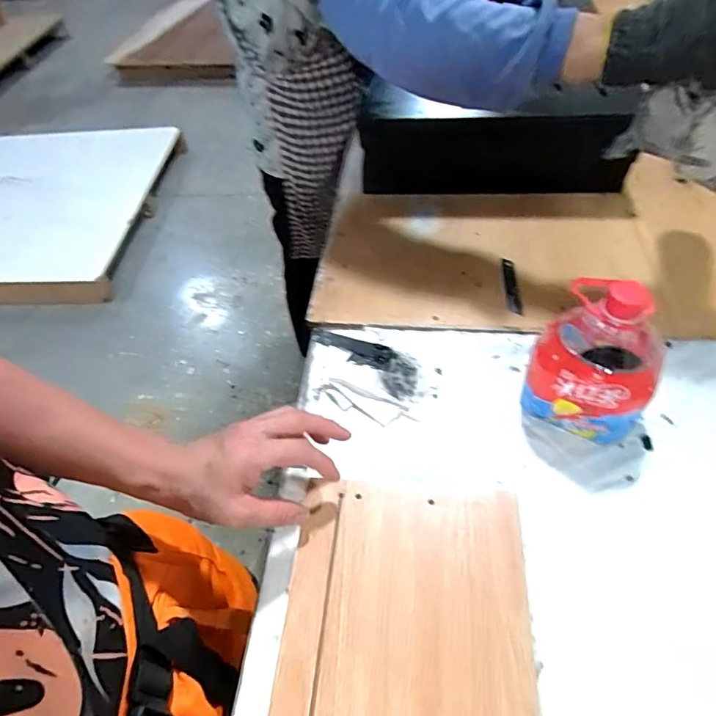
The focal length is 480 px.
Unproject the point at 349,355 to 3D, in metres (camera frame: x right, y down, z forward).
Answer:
(-0.010, -0.003, 0.555)

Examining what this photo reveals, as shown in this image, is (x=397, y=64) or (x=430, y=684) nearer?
(x=430, y=684)

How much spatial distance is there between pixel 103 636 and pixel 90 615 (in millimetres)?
14

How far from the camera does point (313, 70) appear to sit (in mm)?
767

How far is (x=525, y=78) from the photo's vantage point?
1.554 ft

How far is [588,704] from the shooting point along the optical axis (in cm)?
35.1

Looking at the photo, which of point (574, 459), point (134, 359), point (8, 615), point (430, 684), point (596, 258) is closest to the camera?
point (8, 615)

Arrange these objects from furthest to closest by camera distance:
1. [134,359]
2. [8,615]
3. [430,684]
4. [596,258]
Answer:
1. [134,359]
2. [596,258]
3. [430,684]
4. [8,615]

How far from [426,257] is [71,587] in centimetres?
52.3

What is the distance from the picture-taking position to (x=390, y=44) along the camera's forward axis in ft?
1.698

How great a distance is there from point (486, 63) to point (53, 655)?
1.883 ft

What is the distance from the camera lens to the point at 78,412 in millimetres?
354

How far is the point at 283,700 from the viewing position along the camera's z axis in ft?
1.116

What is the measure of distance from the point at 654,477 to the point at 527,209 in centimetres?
41.3

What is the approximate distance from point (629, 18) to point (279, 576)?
57.7cm

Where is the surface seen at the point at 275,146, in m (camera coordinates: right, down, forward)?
(-0.148, -0.380, 0.866)

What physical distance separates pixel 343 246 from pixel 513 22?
31.7cm

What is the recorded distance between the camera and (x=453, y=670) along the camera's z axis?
34.2cm

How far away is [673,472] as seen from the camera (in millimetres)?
449

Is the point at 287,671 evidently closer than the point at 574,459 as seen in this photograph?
Yes

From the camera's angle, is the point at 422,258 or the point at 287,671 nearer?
the point at 287,671

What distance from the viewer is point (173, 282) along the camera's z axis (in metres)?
1.878

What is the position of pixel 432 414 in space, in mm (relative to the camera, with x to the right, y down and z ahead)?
(77, 59, 501)
